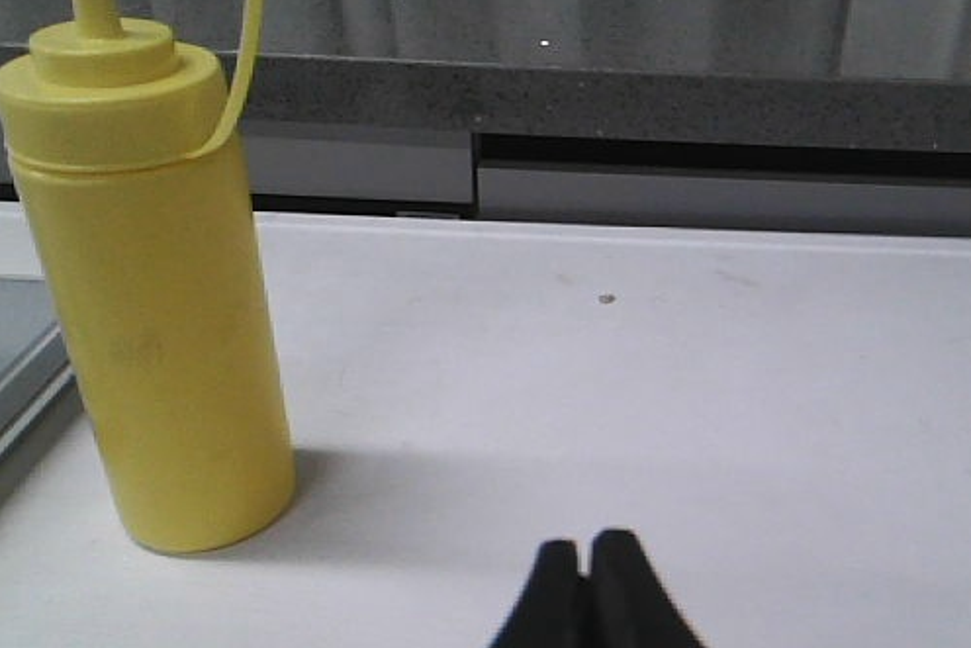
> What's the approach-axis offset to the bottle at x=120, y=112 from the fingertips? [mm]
162 mm.
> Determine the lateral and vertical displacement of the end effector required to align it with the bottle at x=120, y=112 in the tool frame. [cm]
Left 12.7 cm, up 3.8 cm.
